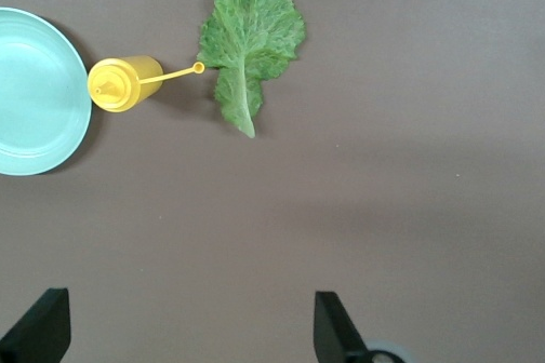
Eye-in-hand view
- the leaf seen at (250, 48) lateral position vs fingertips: 4.4 centimeters to the right
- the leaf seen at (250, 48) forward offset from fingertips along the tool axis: 32.5 centimeters
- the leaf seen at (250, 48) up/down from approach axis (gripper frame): 13.6 centimeters up
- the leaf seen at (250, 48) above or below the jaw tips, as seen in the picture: above
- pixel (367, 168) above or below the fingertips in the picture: above
